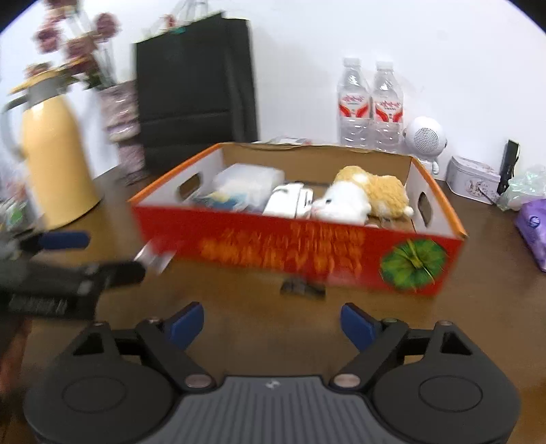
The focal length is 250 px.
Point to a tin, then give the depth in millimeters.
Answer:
(472, 179), 358 millimeters

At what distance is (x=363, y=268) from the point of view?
0.208m

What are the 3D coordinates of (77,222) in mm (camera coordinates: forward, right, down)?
(373, -373, -44)

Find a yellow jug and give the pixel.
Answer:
[55, 150]

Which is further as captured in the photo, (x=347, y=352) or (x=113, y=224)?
(x=113, y=224)

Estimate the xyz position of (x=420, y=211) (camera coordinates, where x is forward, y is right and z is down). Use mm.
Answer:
(284, 186, -44)

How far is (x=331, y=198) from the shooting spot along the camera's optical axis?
0.912 ft

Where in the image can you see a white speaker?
[425, 136]

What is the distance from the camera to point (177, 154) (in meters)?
0.482

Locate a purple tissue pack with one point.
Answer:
(532,232)

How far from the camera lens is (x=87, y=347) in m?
0.065

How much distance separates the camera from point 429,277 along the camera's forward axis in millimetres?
193

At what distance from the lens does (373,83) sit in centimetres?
37.2

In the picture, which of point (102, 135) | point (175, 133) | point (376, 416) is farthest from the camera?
point (102, 135)

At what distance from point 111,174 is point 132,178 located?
148mm

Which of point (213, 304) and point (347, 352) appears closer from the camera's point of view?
point (347, 352)

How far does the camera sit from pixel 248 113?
0.460 m

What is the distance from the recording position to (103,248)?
0.299 metres

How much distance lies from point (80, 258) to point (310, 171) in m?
0.380

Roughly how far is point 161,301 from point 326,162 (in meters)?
0.308

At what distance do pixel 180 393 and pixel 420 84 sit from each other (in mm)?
554
